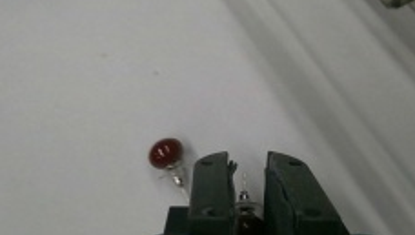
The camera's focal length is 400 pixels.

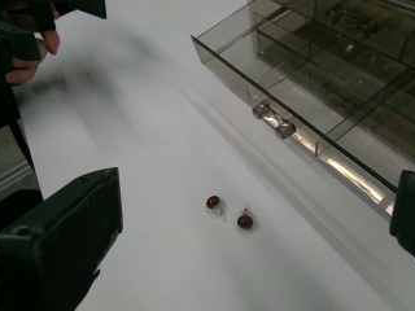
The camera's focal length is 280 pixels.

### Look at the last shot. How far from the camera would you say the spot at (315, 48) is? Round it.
22 centimetres

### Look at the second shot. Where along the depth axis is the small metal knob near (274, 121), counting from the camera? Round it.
19 centimetres

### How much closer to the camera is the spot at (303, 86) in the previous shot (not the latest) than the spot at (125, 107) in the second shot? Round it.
18 centimetres

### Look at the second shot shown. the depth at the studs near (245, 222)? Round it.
20 centimetres

